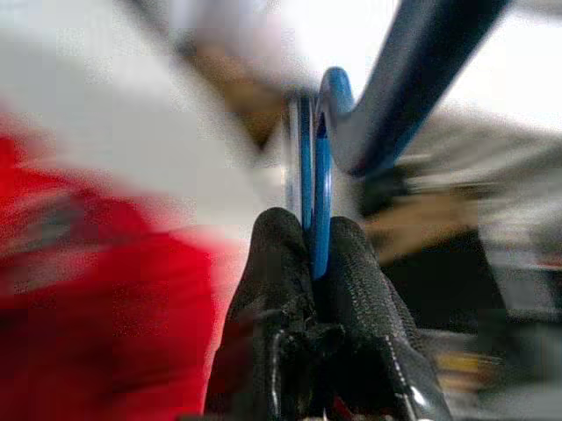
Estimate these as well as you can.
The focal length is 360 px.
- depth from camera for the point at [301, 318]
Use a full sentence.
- The point at [301, 318] has a depth from the camera of 5.8 centimetres.
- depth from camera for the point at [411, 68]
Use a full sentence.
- The point at [411, 68] has a depth from the camera of 4.6 centimetres.
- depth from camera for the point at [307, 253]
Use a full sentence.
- The point at [307, 253] has a depth from the camera of 7.4 centimetres.
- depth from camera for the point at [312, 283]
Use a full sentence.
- The point at [312, 283] has a depth from the camera of 7.0 centimetres.
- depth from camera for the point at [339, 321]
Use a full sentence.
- The point at [339, 321] has a depth from the camera of 6.1 centimetres.
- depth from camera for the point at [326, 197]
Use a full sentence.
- The point at [326, 197] has a depth from the camera of 7.1 centimetres.
